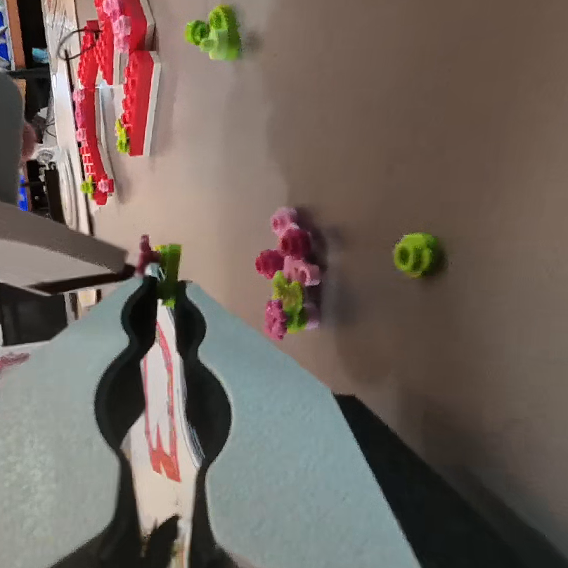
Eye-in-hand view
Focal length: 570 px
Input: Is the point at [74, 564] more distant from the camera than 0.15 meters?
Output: no
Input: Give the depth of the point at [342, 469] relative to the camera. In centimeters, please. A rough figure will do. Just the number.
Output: 8
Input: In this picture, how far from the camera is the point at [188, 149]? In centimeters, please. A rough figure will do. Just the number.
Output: 22
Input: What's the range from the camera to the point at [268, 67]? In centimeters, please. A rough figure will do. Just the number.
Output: 15
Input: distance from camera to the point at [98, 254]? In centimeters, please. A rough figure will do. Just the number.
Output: 12
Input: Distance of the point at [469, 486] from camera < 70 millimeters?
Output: no
